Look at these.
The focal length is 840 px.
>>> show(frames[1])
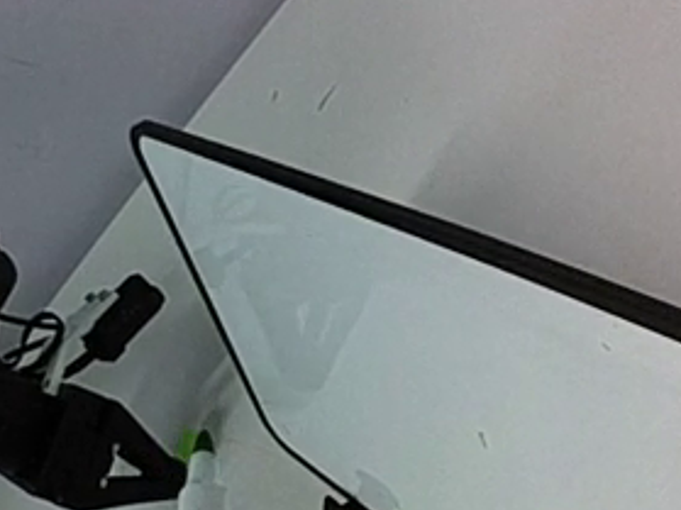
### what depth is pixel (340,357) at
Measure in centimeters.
32.1

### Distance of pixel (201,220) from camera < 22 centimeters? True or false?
False.

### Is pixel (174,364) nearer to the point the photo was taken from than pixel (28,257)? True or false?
True.

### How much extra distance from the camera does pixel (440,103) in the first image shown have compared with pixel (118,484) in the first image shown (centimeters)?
13.2

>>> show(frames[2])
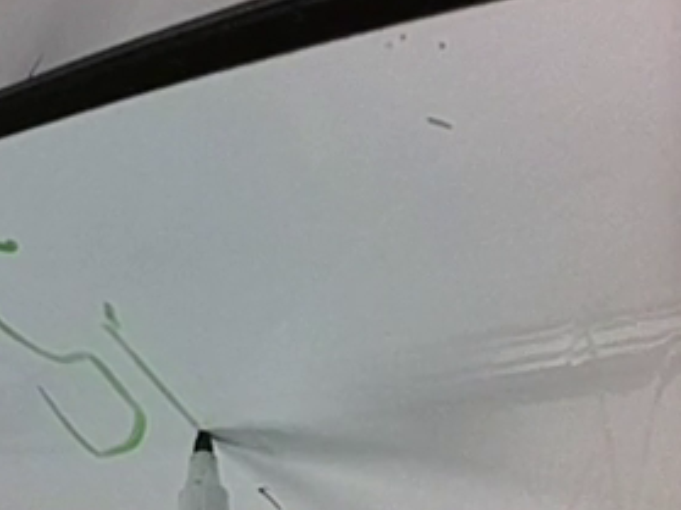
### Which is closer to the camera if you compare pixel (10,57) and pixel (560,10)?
pixel (560,10)

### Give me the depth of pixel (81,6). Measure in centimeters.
55.9

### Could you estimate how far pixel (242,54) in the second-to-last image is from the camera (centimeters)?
81.8

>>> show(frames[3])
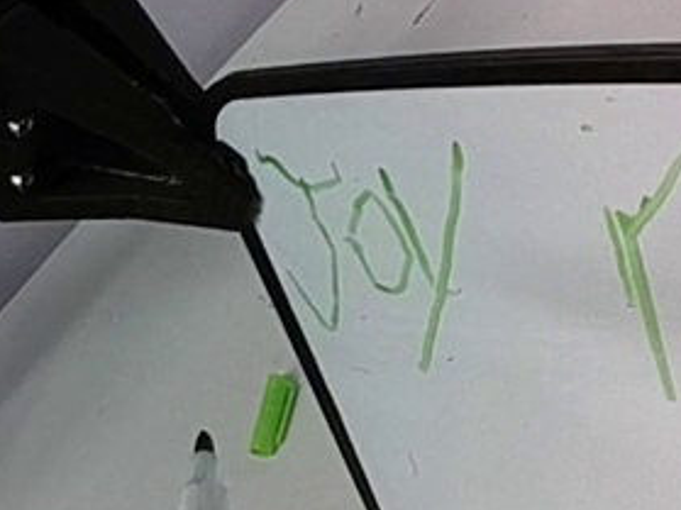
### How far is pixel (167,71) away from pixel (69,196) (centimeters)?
4.6

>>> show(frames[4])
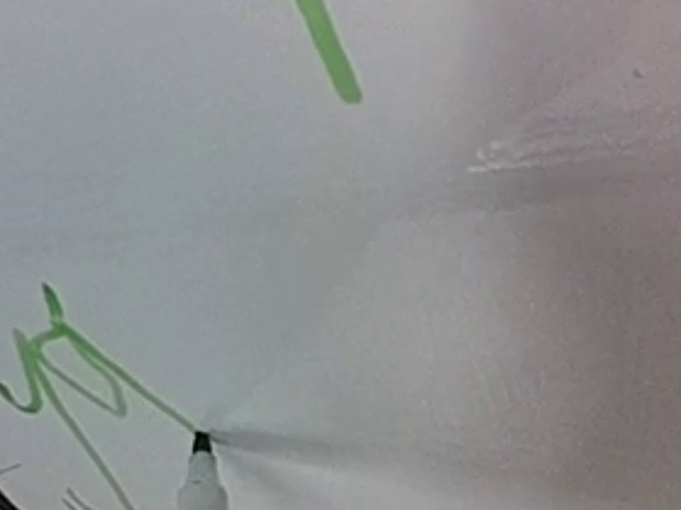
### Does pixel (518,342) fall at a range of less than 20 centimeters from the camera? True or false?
True.

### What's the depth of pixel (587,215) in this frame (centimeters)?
9.1

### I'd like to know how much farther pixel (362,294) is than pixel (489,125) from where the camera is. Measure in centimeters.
2.2

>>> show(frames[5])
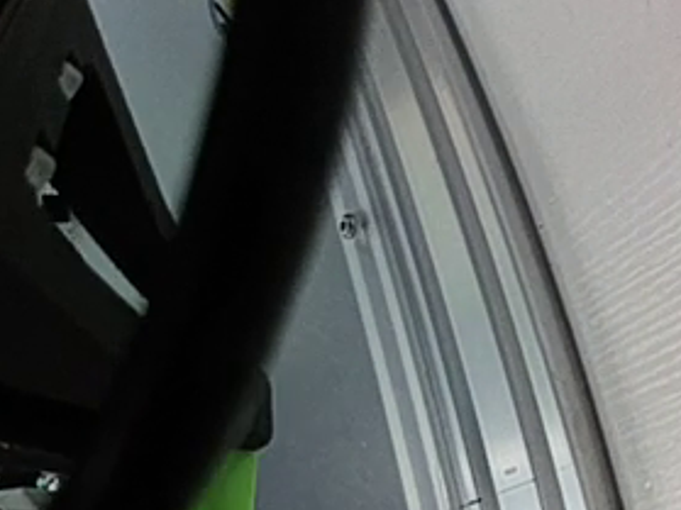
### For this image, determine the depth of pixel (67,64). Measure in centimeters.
10.7

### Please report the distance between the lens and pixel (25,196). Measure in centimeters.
8.5

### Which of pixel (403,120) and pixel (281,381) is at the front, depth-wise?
pixel (403,120)

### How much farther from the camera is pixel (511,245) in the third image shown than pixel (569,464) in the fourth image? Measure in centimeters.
4.8

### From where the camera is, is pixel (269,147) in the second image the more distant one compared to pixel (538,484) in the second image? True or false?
False.

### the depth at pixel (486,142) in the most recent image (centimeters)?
29.7

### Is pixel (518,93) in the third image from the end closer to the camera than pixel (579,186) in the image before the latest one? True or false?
False.

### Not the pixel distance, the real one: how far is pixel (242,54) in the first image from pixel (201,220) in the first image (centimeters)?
50.1

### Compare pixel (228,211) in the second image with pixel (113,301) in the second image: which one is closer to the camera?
pixel (228,211) in the second image

